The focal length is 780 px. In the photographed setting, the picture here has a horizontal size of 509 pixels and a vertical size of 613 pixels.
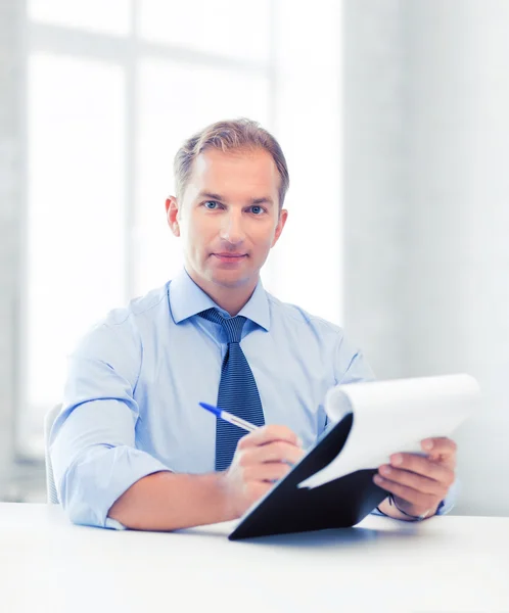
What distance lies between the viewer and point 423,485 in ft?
3.62

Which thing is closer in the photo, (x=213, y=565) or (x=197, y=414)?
(x=213, y=565)

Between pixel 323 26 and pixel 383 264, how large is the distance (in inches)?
46.5

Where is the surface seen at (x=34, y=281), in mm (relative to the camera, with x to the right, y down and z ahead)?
(-861, -98, 3049)

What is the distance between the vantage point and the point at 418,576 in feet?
2.78

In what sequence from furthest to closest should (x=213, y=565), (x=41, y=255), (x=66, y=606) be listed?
(x=41, y=255) > (x=213, y=565) > (x=66, y=606)

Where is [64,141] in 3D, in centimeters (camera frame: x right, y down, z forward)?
(-77, -67, 315)

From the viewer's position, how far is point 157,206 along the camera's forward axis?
338 centimetres

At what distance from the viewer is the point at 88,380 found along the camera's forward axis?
4.43ft

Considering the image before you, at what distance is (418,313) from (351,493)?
2.75 m

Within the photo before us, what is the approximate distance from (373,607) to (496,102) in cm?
295

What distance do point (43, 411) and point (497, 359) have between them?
1858 millimetres

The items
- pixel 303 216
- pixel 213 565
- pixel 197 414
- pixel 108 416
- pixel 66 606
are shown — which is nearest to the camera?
pixel 66 606

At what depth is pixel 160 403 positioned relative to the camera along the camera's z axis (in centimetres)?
152

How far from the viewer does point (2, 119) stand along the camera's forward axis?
9.33 ft

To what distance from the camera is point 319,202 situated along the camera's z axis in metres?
3.76

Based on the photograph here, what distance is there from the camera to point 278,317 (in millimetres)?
1745

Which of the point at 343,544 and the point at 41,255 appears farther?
the point at 41,255

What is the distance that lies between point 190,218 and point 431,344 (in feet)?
7.52

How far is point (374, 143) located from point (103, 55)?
1331 millimetres

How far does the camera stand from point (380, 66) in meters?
3.76

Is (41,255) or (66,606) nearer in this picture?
(66,606)

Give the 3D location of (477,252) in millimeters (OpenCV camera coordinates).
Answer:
(960, -231, 3352)
